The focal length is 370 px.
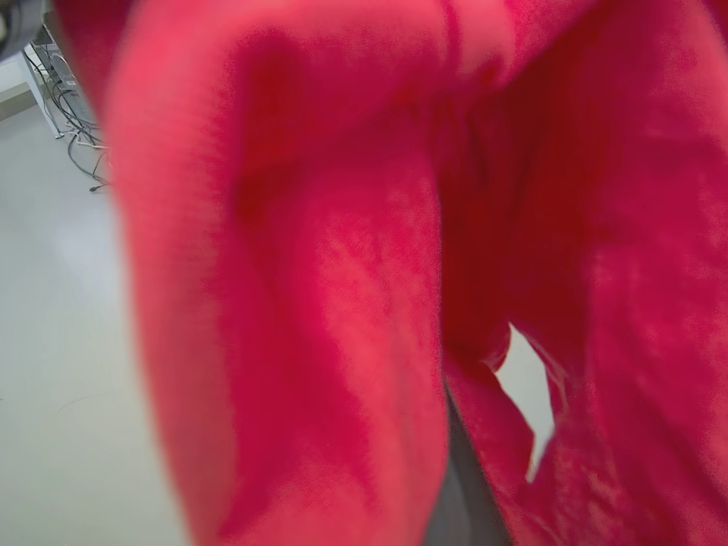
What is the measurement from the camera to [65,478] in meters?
0.577

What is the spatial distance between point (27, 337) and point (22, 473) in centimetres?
33.8

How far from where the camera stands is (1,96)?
73.28 inches

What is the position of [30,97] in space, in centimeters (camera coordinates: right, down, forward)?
(-175.4, -92.3, 191.5)

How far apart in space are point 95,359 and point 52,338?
0.149 m

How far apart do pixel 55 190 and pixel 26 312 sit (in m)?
0.610

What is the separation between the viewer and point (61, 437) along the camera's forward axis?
2.066ft

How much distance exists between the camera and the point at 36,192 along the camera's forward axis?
50.32 inches

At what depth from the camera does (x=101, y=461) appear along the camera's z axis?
590mm

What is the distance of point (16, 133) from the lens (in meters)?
1.715

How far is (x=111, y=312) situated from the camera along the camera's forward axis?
2.711ft

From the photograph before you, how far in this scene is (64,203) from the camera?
119.7 centimetres

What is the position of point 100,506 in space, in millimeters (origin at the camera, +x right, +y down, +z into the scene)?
(-388, 345, 541)

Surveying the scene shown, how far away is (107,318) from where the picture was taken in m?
0.814

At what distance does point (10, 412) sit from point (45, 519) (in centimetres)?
25.2

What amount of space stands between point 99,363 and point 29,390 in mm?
135

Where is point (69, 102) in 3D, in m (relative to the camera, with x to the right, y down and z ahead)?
(-1.237, -0.715, 1.542)
